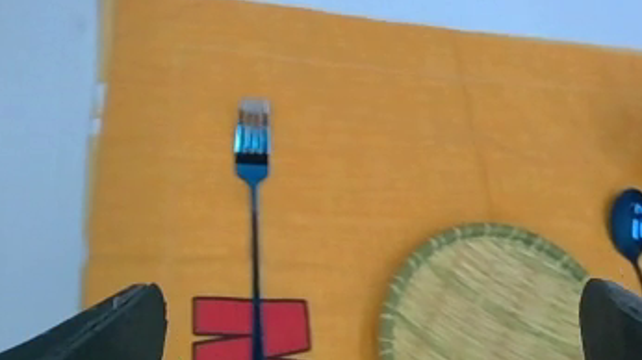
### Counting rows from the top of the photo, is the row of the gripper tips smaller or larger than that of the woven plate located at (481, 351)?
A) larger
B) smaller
B

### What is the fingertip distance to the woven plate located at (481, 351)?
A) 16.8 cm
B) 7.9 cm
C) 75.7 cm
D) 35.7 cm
D

